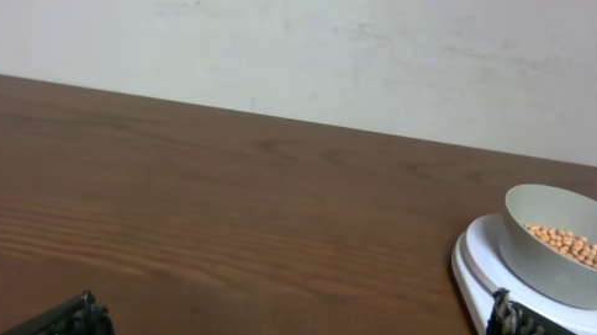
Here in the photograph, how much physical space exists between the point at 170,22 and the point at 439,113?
0.410 m

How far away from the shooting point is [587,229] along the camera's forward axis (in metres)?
0.348

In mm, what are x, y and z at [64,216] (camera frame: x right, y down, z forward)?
(-200, 42, 341)

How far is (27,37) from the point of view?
0.561m

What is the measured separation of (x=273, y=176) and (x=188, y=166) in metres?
0.094

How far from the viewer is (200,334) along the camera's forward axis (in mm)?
266

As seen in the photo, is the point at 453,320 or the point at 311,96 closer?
the point at 453,320

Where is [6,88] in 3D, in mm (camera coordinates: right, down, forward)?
(-387, -105, 534)

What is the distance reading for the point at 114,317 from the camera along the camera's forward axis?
266 mm

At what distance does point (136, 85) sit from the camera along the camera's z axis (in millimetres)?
592

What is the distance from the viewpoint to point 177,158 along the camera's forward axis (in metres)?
0.455

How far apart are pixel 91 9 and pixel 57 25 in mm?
57

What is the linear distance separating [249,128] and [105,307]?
329 millimetres

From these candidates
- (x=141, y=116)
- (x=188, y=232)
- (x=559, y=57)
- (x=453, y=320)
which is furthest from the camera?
(x=559, y=57)

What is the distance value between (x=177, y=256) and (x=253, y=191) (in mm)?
122

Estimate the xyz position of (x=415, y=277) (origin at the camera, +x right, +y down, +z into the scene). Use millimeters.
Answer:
(103, 98, 350)

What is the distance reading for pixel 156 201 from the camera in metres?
0.381

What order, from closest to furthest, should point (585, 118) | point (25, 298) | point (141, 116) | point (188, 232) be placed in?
point (25, 298) < point (188, 232) < point (141, 116) < point (585, 118)

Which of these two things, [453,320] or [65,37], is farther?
[65,37]

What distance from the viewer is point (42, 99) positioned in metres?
0.524

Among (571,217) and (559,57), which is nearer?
(571,217)

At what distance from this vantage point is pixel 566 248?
327mm

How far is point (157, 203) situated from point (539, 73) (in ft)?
1.814
